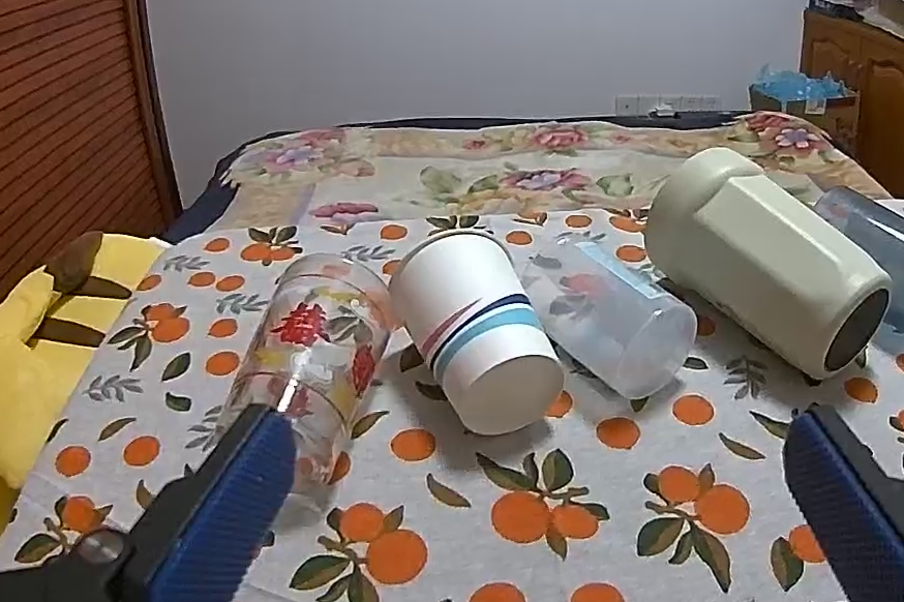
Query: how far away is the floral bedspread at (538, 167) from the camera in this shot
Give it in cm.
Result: 131.4 cm
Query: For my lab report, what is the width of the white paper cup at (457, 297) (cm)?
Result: 5.4 cm
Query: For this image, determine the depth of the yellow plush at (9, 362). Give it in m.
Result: 0.384 m
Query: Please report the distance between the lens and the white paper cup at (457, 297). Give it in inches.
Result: 11.4 in
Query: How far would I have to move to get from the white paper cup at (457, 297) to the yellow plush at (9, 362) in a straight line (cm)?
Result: 42.4 cm
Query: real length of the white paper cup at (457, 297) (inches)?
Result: 4.0 in
